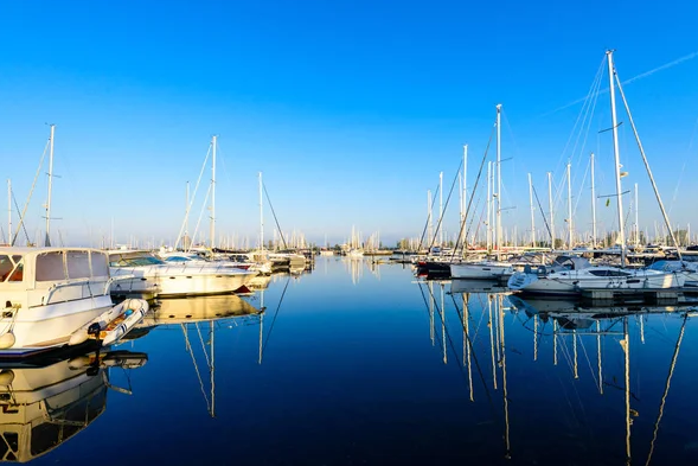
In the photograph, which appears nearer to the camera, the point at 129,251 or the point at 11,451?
the point at 11,451

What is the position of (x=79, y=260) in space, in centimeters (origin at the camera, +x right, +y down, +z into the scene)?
(-905, 92, 1471)

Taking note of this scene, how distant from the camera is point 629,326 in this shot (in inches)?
681

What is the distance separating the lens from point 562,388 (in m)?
9.75

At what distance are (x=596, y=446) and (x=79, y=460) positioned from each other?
25.9ft

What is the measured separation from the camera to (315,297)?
94.2 feet

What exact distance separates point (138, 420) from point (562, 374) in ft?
31.5

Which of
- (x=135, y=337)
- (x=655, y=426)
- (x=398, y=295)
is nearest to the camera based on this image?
(x=655, y=426)

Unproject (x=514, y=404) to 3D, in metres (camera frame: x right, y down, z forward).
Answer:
(3.31, 3.44, 8.73)

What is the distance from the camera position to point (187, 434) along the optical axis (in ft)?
24.4

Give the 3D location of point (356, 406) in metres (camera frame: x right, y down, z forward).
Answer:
(0.14, 3.47, 8.75)

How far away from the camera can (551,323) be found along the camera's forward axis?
18.0 m

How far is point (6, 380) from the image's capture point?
1046 centimetres

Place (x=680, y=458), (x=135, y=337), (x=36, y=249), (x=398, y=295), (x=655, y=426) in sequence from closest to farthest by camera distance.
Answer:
1. (x=680, y=458)
2. (x=655, y=426)
3. (x=36, y=249)
4. (x=135, y=337)
5. (x=398, y=295)

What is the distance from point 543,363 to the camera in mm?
11872

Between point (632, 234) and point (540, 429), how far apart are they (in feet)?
278

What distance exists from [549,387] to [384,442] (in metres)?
4.83

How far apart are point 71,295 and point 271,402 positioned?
851cm

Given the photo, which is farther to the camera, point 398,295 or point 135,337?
point 398,295

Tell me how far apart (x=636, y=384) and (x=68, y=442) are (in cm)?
1149

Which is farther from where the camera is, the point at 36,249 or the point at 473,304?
the point at 473,304

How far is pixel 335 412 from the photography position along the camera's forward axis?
8.43 m

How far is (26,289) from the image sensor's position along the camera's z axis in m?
12.1
